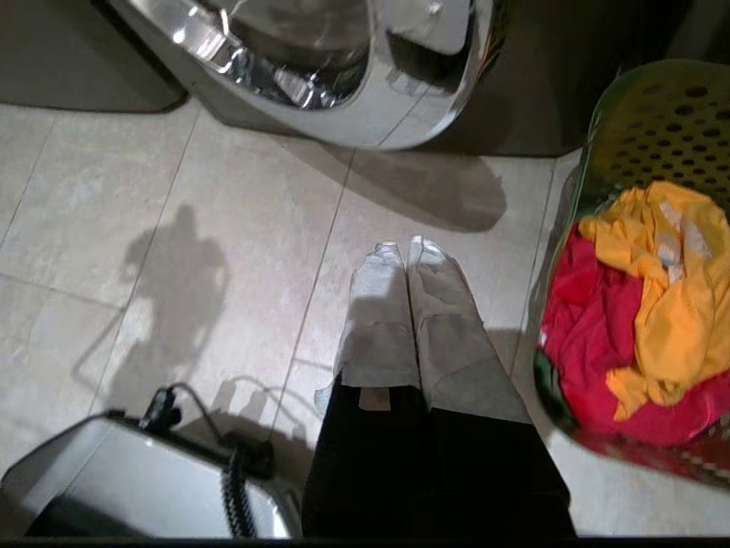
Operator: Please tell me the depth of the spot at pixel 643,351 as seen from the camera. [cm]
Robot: Approximately 54.7 cm.
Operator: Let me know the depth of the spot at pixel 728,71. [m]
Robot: Approximately 0.473 m.
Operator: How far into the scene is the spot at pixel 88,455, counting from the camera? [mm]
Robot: Approximately 568 mm.
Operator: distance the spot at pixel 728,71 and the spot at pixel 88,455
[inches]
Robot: Approximately 31.5 in.
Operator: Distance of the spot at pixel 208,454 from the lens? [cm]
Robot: Approximately 55.9 cm.
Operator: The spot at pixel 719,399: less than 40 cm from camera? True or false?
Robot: False.
